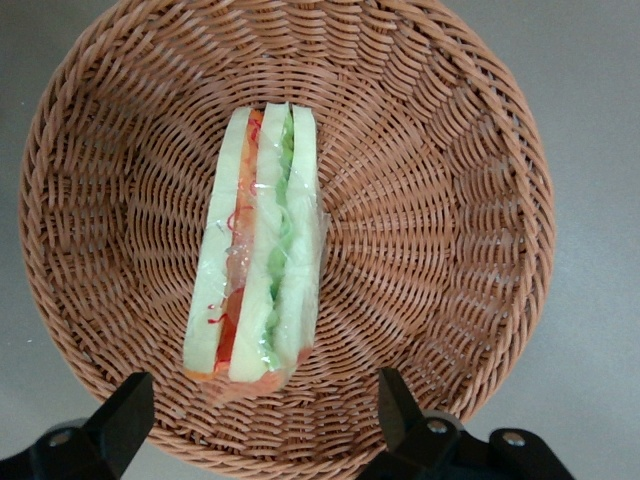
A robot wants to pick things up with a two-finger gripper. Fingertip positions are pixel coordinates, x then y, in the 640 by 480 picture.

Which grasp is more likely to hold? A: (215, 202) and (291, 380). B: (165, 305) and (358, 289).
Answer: B

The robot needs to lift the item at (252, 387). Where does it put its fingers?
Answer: [[171, 329], [345, 257]]

